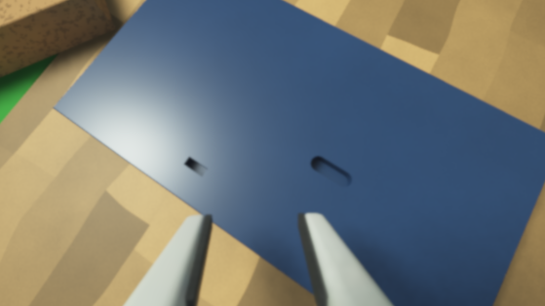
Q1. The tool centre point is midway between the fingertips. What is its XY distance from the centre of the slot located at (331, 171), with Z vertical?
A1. roughly 3.6 cm

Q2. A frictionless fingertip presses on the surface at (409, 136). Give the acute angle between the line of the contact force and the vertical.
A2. roughly 0°

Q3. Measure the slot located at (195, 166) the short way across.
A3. roughly 0.4 cm

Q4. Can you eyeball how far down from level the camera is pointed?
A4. roughly 78°

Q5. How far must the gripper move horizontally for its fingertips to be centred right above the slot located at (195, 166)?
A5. roughly 3.5 cm

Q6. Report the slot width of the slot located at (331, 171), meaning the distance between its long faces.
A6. roughly 0.7 cm

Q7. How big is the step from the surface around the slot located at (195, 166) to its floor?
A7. roughly 0.8 cm

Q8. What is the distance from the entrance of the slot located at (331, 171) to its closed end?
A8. roughly 0.8 cm

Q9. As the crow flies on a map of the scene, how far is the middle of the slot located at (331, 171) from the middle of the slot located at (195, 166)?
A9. roughly 5.7 cm

